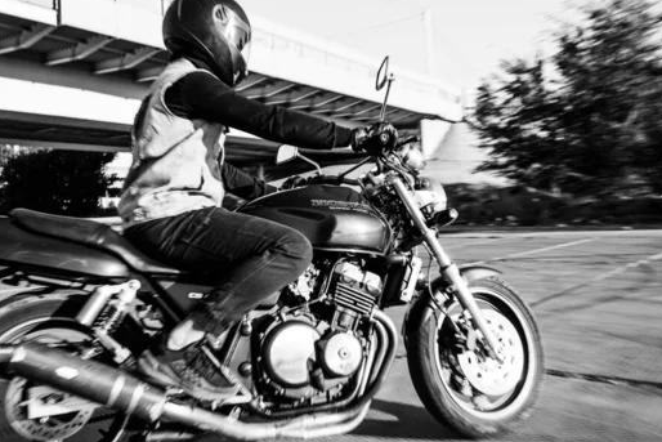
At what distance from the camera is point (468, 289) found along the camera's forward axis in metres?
2.93

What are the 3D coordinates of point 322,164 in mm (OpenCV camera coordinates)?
(-52, -343, 3683)

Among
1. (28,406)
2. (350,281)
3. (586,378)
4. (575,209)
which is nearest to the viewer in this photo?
(28,406)

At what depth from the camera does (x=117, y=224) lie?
2555 mm

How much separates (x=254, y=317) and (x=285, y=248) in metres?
0.36

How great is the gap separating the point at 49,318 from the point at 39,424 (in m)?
0.39

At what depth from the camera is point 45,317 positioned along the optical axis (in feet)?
7.35

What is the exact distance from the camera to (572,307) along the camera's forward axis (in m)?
5.71

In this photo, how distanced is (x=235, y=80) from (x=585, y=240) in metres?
12.2

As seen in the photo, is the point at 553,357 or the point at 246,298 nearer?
the point at 246,298

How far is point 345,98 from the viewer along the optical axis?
1209 inches

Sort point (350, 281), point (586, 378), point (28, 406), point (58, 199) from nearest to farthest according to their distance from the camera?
point (28, 406)
point (350, 281)
point (586, 378)
point (58, 199)

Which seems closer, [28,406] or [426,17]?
[28,406]

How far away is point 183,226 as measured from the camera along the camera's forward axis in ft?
7.72

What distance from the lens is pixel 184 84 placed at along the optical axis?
2.39 meters

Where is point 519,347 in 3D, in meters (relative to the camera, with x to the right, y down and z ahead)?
(0.92, 0.62, 3.03)

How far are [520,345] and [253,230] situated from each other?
1518mm

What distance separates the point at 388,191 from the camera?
2.84m

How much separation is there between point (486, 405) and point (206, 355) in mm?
1366

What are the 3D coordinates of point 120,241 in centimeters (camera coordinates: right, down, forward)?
(-81, 8, 232)

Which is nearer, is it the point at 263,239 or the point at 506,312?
the point at 263,239

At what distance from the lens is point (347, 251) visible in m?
2.60

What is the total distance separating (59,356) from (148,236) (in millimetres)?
532
